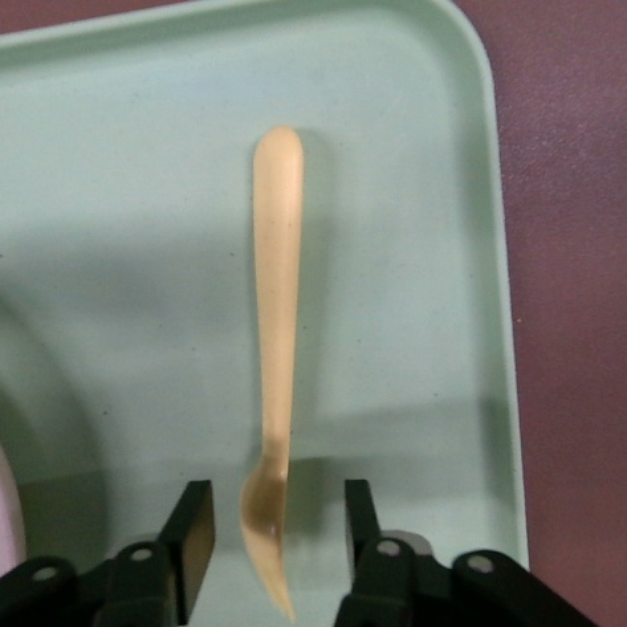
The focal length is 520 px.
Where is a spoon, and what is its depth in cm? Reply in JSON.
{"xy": [277, 159], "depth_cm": 14.1}
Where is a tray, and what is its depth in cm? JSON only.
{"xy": [68, 248], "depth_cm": 16.1}
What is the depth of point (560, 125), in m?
0.155
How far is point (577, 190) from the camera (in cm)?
15.8
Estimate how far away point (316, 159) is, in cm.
15.4
